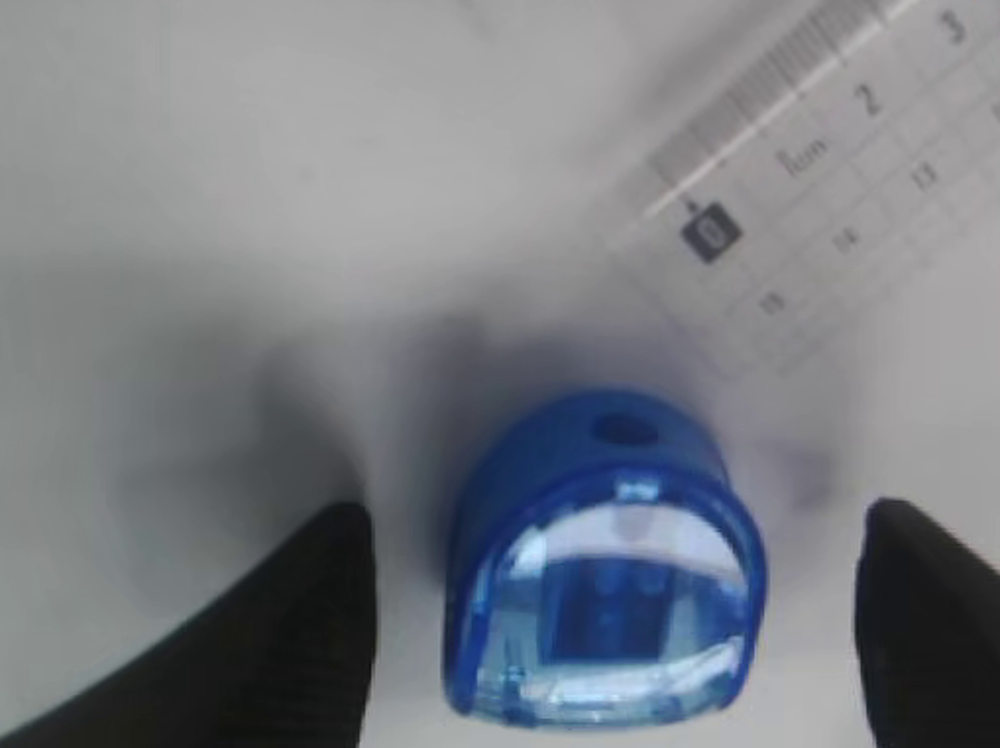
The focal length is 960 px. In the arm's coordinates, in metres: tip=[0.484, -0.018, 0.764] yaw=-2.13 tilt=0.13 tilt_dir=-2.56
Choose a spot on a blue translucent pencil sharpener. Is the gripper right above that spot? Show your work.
Blue translucent pencil sharpener: pixel (606, 574)
Where the gripper would land: (614, 572)
Offset right in the image ≈ -0.003 m
Offset up in the image ≈ 0.010 m
Image right, in the arm's axes = (cos(yaw), sin(yaw)) = (cos(-2.13), sin(-2.13)) = (-0.531, -0.848)
Image up, in the arm's axes = (-sin(yaw), cos(yaw)) = (0.848, -0.531)
Move = offset right · image right + offset up · image up = -0.003 · (-0.531, -0.848) + 0.010 · (0.848, -0.531) = (0.010, -0.003) m
New position = tip + move = (0.484, -0.018) + (0.010, -0.003) = (0.494, -0.021) m
Distance to move = √(0.010² + (-0.003)²) = 0.010 m
Lined up (within 0.02 m)? 0.010 < 0.02, so yes
